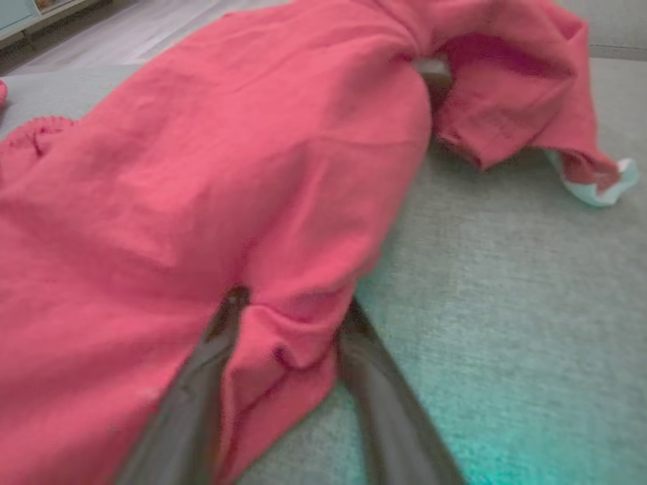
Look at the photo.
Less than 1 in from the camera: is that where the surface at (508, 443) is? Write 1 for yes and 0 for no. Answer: 0
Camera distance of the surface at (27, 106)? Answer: ~9.4 in
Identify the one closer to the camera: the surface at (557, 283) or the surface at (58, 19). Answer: The surface at (557, 283)
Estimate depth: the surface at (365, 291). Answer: ~4.2 in
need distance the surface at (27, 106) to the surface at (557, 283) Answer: ~13.8 in
